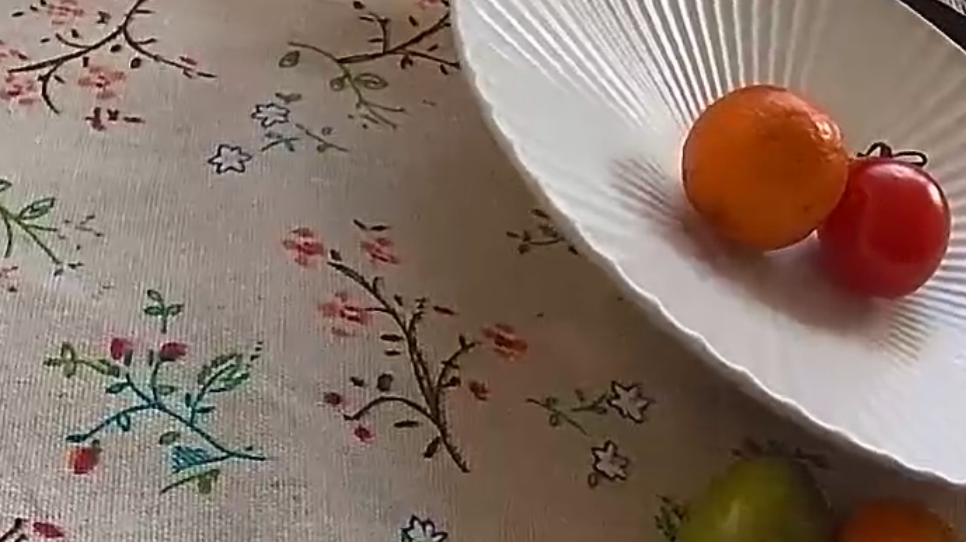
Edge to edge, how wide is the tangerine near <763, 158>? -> About 1.6 inches.
